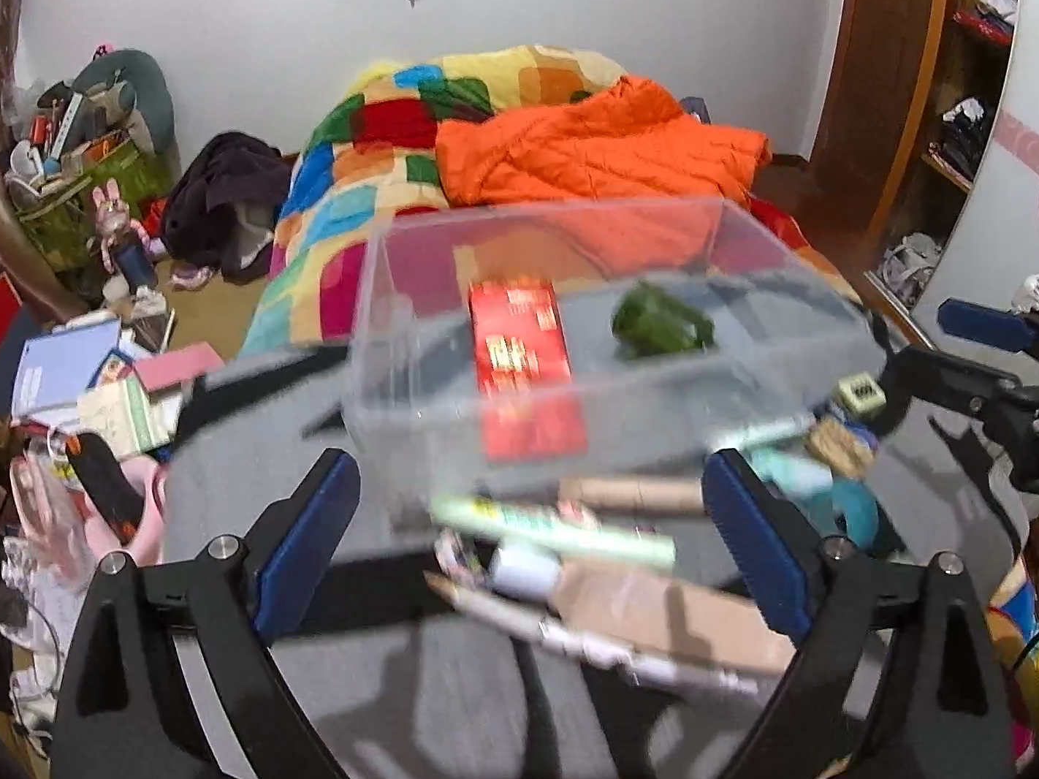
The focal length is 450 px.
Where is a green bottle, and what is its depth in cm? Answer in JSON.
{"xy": [660, 322], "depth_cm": 25.2}
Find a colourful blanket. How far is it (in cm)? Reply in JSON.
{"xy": [379, 165], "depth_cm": 68.0}
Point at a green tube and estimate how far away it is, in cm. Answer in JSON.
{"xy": [554, 527], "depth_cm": 17.4}
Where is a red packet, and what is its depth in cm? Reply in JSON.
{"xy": [522, 340], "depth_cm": 26.9}
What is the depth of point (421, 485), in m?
0.187
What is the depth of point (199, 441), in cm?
21.6
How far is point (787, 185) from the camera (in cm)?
204.3
